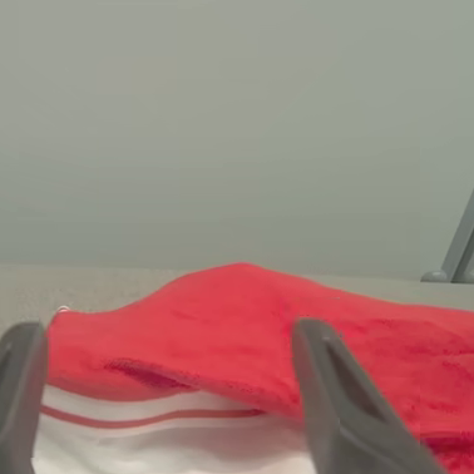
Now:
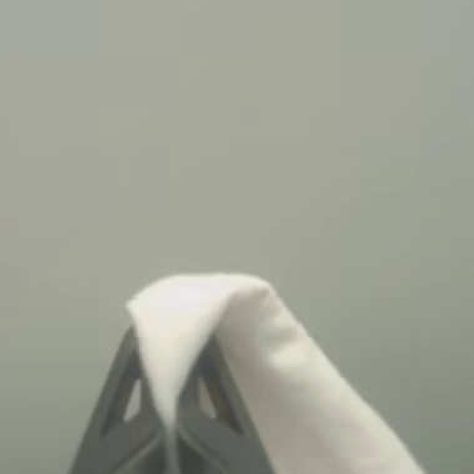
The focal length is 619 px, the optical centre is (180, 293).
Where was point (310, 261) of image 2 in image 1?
[250, 62]
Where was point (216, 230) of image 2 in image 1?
[156, 8]
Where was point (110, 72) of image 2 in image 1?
out of view
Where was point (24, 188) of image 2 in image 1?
out of view
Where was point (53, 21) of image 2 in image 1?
out of view
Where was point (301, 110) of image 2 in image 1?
out of view
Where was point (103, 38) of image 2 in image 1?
out of view
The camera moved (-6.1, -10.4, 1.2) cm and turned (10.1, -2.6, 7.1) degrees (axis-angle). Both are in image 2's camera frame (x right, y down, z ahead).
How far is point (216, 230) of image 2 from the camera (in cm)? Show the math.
In image 1: (156, 8)
Lens distortion: small
Without the rotation = (156, 8) rotated by (-10.1, 2.6, -7.1) degrees = (158, 135)
Shift in y = 135 - 230 = -95 px
Pixels from centre = 135 - 293 = -158 px
Depth = (focal length × move down - pixels from centre × move ahead) / shift = (619 × (-10.4) - (-158) × 1.2) / (-95) = (-6437.6 - (-189.6)) / (-95) = -6248 / (-95) = 65.8 cm
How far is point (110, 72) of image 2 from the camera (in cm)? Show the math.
In image 1: out of view, so can't triangulate
Depth by eye ≈ 57.3 cm
